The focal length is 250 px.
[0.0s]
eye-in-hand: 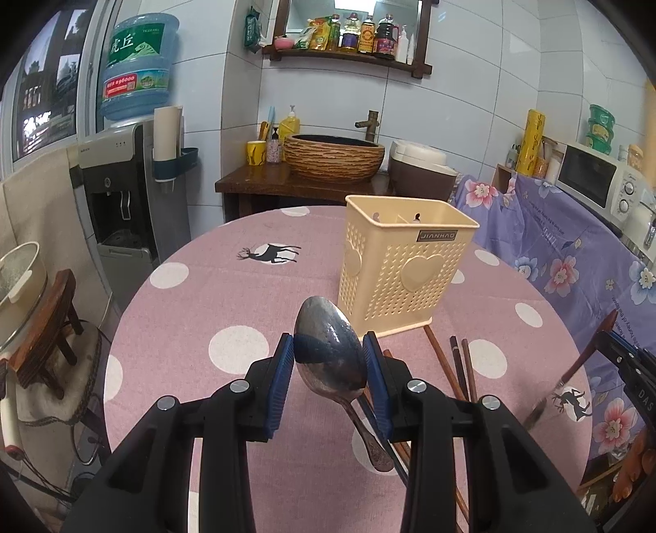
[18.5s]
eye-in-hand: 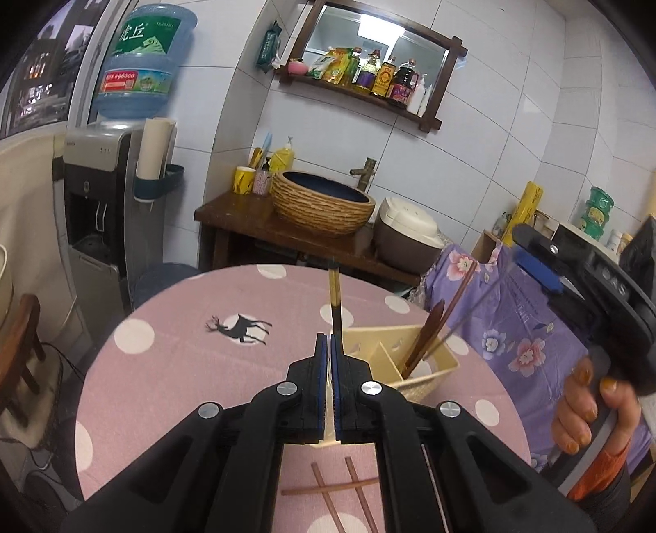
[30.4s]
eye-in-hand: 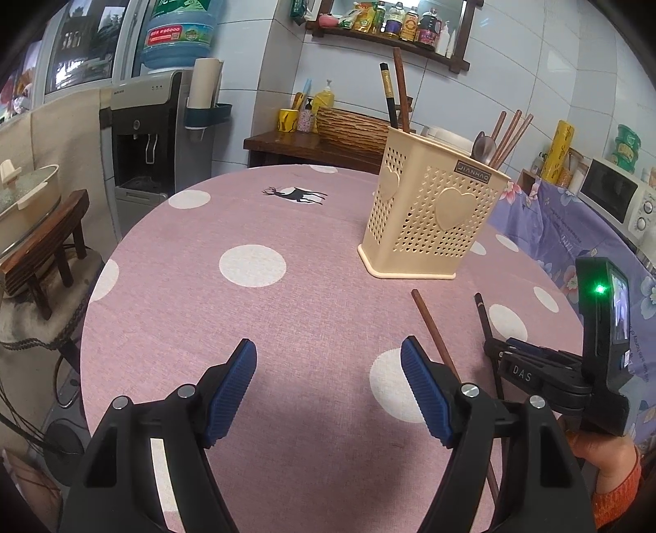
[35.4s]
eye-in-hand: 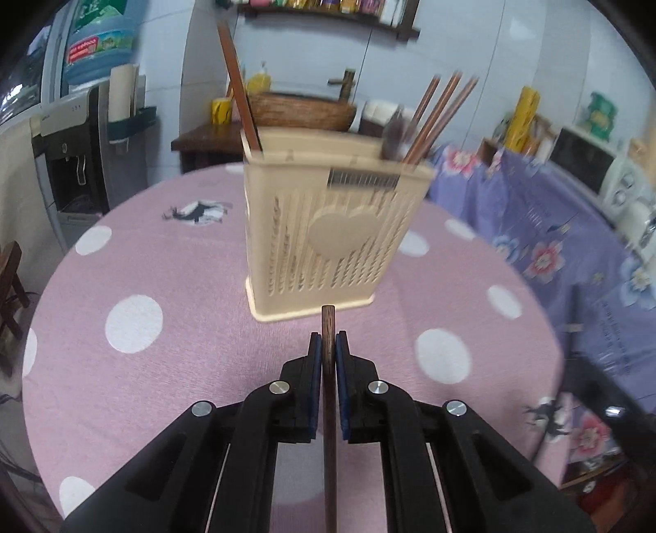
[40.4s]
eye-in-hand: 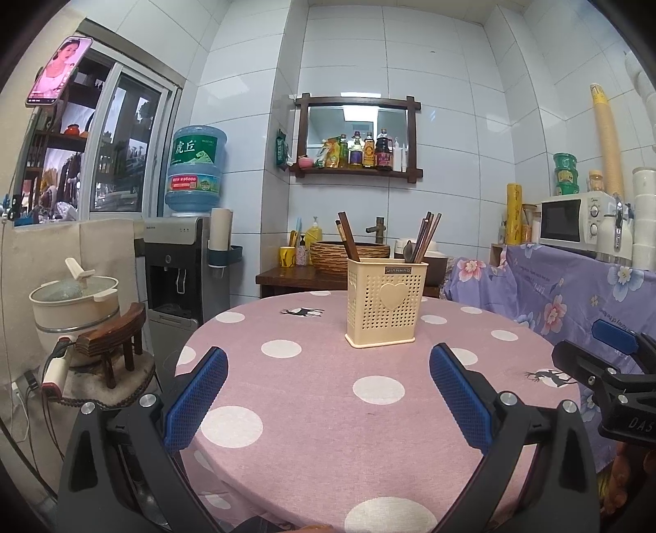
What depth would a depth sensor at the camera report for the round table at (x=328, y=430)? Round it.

23 centimeters

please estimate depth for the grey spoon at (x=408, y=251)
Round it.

48 centimeters

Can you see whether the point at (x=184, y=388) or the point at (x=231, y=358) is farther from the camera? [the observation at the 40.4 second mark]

the point at (x=231, y=358)

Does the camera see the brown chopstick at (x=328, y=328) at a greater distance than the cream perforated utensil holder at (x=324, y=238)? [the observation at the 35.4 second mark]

no

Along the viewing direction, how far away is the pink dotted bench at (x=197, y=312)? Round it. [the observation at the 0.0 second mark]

30 centimeters

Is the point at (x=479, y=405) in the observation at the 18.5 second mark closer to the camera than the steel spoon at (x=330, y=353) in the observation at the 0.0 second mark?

no

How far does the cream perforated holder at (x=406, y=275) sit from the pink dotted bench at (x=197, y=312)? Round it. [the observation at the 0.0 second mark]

26 centimeters

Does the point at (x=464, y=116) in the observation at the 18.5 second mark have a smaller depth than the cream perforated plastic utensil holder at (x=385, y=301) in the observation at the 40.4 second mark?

no

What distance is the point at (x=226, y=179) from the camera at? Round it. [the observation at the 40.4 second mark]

109 centimeters

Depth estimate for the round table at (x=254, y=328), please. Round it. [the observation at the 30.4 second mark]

19 centimeters

